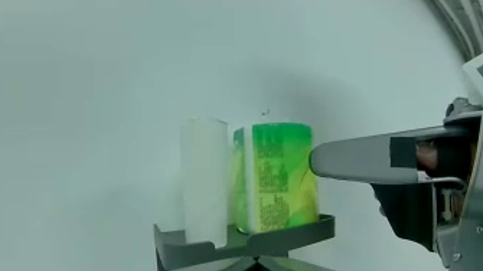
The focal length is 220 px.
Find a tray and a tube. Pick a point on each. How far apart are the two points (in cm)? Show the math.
Tray: at (289, 235), depth ≈ 17.1 cm
Tube: at (206, 180), depth ≈ 16.1 cm
Difference in the image plane ≈ 8.0 cm
Depth difference = 17.1 − 16.1 = 1.0 cm
Total distance = √(difference in the image plane² + depth difference²) = √(8.0² + 1.0²) = 8.1 cm
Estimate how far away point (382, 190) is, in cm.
16.3
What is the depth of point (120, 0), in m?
0.221
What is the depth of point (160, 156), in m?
0.221
